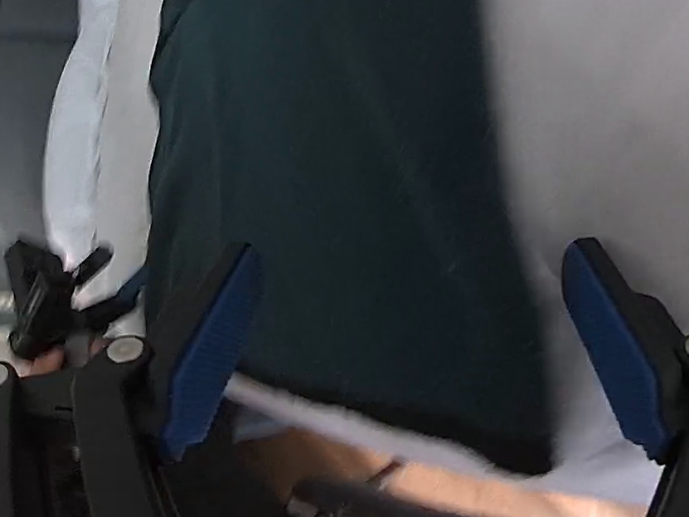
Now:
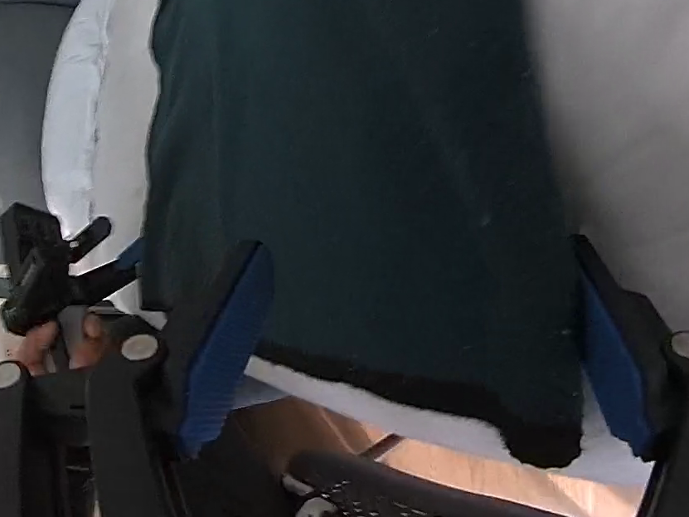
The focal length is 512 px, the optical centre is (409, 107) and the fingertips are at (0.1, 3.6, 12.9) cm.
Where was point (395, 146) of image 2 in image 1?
[375, 191]
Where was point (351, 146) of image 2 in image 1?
[336, 191]
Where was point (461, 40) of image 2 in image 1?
[435, 95]
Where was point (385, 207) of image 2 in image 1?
[368, 246]
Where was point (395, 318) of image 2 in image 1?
[378, 347]
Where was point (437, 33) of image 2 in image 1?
[413, 89]
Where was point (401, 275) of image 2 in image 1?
[383, 308]
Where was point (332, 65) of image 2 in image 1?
[318, 116]
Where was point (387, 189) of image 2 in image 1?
[369, 230]
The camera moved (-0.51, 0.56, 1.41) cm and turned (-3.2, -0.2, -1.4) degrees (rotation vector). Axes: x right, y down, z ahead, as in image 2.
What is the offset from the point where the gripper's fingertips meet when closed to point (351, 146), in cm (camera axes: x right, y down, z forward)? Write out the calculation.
Match in image 1: (336, 191)
Lens distortion: too large to triangulate
Depth ~ 17.4 cm
Right of the camera = (x - centre x) * depth / focal length = (351 - 409) * 17.4 / 512 = -2.0 cm
Down from the camera = (y - centre y) * depth / focal length = (146 - 107) * 17.4 / 512 = 1.3 cm
From the fingertips = (right, down, depth) - fingertips = (-2.0, 1.3, 17.4) - (0.1, 3.6, 12.9) = (-2.1, -2.3, 4.5) cm
Would the fingertips close on that exact spot? no
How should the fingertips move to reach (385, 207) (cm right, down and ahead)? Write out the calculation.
Match in image 1: (368, 246)
Lens distortion: too large to triangulate
Depth ~ 15.7 cm
Right of the camera = (x - centre x) * depth / focal length = (385 - 409) * 15.7 / 512 = -0.7 cm
Down from the camera = (y - centre y) * depth / focal length = (207 - 107) * 15.7 / 512 = 3.1 cm
From the fingertips = (right, down, depth) - fingertips = (-0.7, 3.1, 15.7) - (0.1, 3.6, 12.9) = (-0.8, -0.5, 2.8) cm
Would the fingertips close on that exact spot? no
